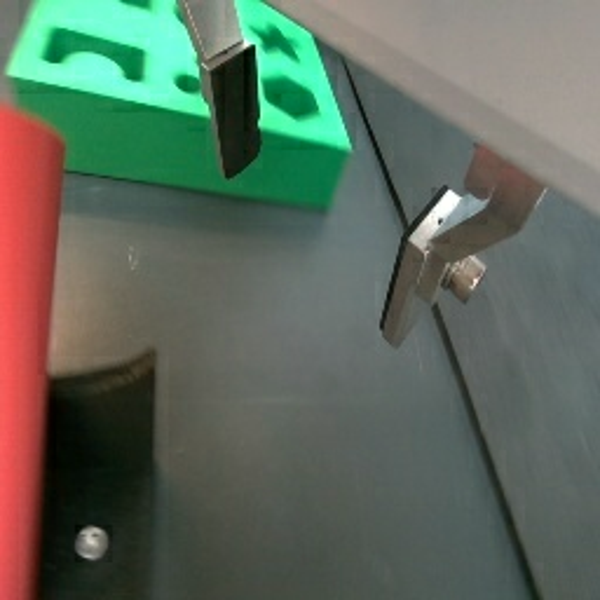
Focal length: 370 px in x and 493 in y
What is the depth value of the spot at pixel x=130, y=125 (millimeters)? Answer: It's about 245 millimeters away.
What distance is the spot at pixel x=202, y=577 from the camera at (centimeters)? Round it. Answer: Close to 16 centimeters.
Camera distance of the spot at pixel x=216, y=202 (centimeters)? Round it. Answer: The depth is 29 centimeters.
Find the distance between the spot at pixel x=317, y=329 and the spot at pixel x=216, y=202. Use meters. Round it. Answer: About 0.11 meters apart.
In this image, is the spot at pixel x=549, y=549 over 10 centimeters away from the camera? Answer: Yes
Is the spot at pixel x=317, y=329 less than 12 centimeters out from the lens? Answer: No
